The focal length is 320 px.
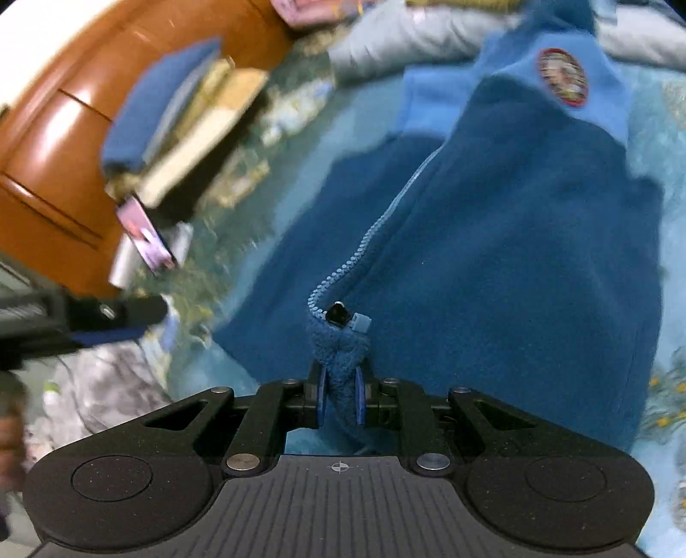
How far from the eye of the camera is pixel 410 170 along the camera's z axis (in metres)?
0.28

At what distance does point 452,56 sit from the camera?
36.2cm

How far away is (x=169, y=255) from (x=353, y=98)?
0.43 meters

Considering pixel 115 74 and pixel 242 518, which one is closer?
pixel 242 518

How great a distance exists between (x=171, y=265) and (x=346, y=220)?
0.40 metres

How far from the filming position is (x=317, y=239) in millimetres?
311

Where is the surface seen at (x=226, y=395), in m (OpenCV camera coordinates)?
(-0.032, 0.028, 0.083)

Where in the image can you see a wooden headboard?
(64, 129)

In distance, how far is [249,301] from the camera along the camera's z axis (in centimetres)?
33.4

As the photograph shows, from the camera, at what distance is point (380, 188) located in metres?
0.29

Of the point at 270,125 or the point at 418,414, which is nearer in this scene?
the point at 418,414

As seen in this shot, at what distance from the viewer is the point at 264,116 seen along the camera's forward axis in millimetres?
666

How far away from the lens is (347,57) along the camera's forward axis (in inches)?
17.29

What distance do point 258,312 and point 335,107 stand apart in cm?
39.5

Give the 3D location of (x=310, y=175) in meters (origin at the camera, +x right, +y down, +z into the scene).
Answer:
(-0.045, -0.170, 0.431)

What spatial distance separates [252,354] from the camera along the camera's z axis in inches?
11.97

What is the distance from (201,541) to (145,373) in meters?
0.55

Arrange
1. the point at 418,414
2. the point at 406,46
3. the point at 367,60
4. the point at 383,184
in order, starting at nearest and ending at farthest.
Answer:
the point at 418,414 → the point at 383,184 → the point at 406,46 → the point at 367,60
